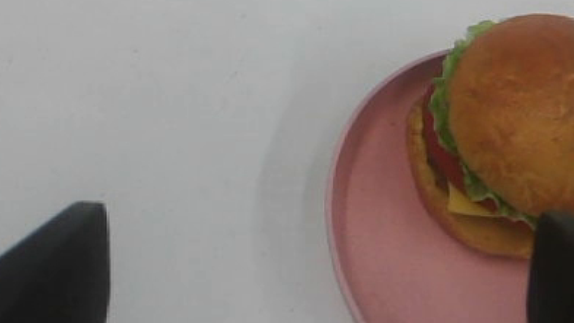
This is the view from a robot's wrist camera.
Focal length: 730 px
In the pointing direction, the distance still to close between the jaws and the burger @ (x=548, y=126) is 17.0 cm.
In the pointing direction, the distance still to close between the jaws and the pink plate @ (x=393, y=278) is 18.5 cm.
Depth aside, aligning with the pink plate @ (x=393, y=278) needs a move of 3.4 cm to the right and 14.3 cm down.
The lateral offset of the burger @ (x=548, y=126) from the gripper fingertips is 9.4 cm to the right.
